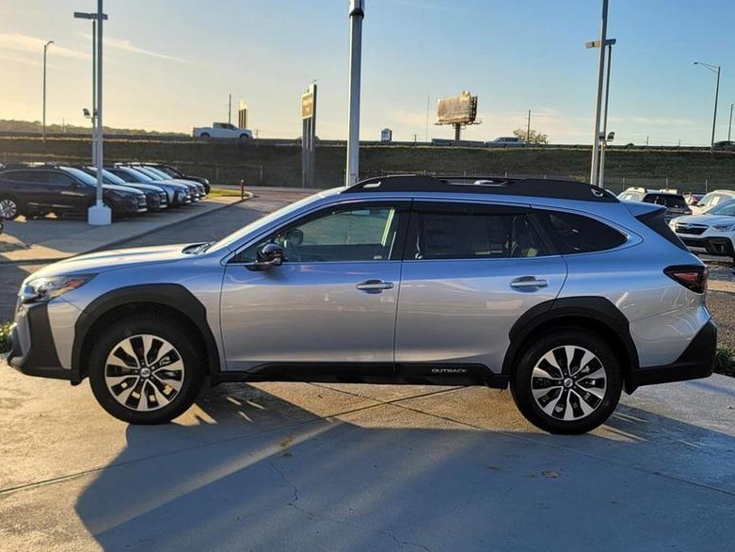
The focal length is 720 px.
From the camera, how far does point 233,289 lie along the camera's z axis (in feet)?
16.0

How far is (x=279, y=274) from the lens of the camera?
491cm

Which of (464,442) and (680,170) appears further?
(680,170)

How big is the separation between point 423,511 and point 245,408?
203 cm

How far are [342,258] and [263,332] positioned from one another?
0.76 meters

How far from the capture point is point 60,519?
371cm

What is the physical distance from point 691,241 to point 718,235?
712mm

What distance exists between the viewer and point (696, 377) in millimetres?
5094

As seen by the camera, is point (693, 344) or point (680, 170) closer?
point (693, 344)

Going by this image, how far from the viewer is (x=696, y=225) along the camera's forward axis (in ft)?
53.6

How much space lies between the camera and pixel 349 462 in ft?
14.7

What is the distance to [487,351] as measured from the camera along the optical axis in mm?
4936

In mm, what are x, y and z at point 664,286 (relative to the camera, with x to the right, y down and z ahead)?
(2045, 74, 4935)

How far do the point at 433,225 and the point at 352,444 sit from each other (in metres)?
1.59

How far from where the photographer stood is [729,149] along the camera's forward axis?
230 ft

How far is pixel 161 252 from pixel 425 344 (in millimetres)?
2120

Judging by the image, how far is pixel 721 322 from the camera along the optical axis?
9.47 metres

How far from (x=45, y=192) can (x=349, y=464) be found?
65.3 ft

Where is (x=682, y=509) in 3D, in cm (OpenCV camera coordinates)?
(174, 129, 397)

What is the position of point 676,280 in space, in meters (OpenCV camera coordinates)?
(2.13, 0.03, 4.96)

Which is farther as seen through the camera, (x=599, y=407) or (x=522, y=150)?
(x=522, y=150)
